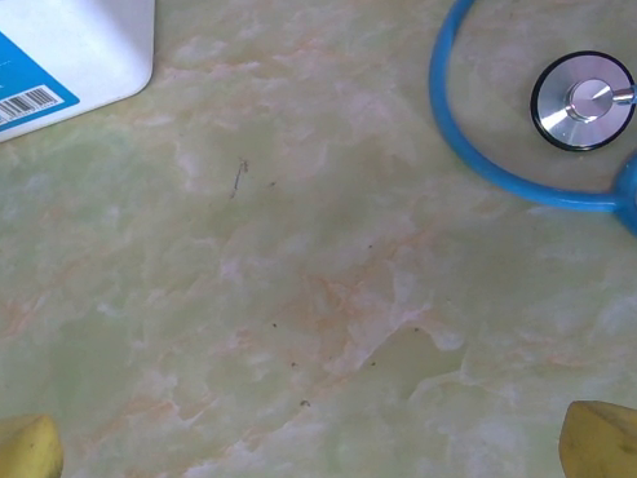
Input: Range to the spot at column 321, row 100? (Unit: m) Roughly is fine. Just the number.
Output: 0.30
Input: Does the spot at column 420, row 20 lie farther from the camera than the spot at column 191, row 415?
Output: Yes.
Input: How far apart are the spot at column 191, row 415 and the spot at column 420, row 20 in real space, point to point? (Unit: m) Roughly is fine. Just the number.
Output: 0.26
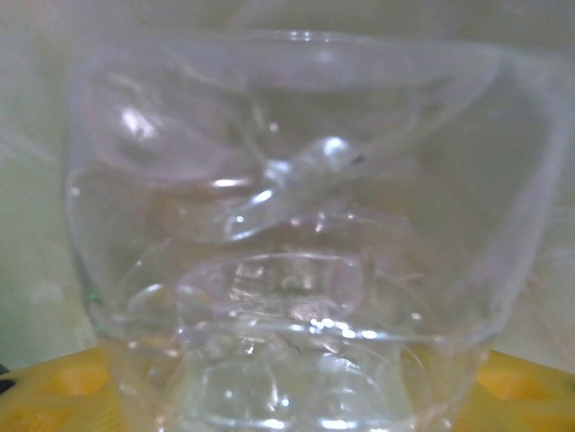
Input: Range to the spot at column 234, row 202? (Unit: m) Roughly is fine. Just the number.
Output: 0.09
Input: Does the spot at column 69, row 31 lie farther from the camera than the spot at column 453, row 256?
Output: No.
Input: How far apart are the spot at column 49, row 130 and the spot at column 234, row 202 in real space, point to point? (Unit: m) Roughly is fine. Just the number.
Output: 0.04
